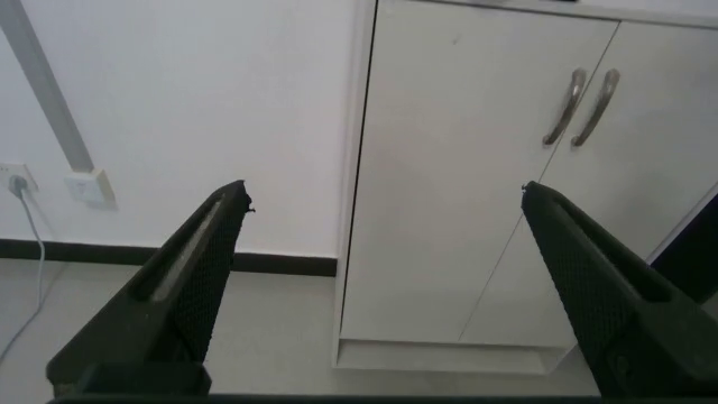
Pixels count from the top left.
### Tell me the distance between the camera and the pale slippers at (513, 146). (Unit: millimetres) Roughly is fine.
I don't see any pale slippers in this image.

### is the spot at pixel (576, 35) nearer to camera compared to the spot at pixel (42, 273)
yes

### Locate the cabinet and estimate the distance from the camera (millimetres).
(471, 202), 444 mm

